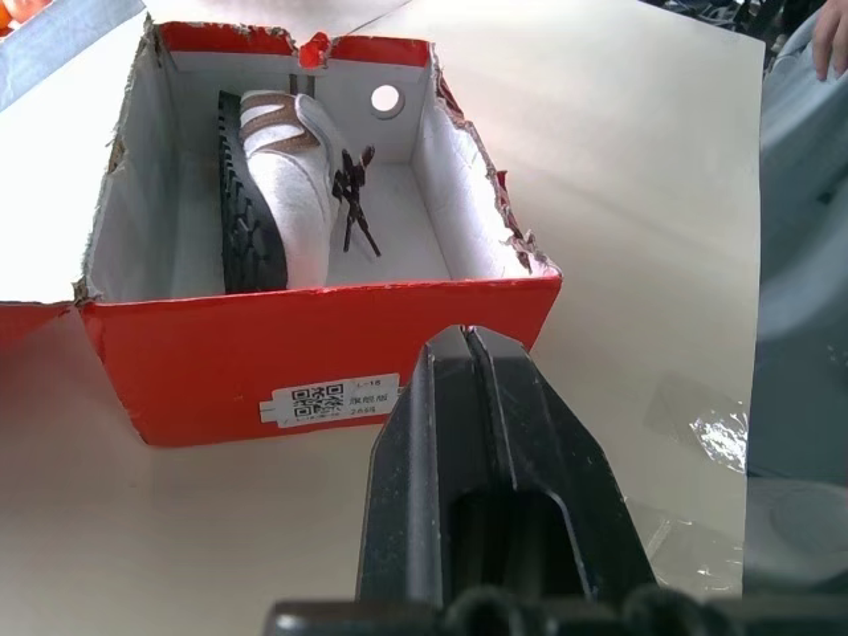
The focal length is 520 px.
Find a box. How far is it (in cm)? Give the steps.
Position in the image: (207, 367)
Opposite edges: (92, 231), (538, 249)
Apparent size = √((538 − 92)² + (249 − 231)²) = 446 px
True size ≈ 13.1 cm
Depth = focal length × true size ÷ apparent size = 520 × 13.1 ÷ 446 = 15.3 cm
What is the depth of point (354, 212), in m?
0.26
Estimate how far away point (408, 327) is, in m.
0.15
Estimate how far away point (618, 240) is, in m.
0.30
